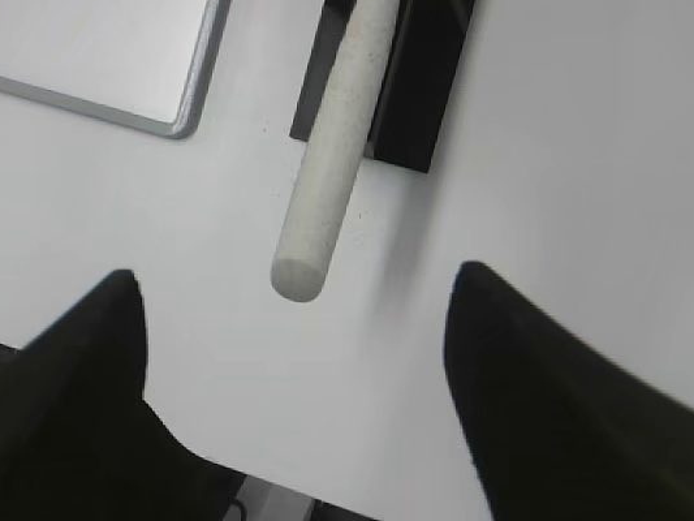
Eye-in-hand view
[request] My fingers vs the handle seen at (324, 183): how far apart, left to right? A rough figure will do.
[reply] right 1 cm
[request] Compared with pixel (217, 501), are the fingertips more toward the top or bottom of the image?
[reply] top
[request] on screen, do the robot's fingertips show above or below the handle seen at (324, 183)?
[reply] below
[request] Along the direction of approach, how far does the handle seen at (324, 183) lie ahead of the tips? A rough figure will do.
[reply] about 9 cm
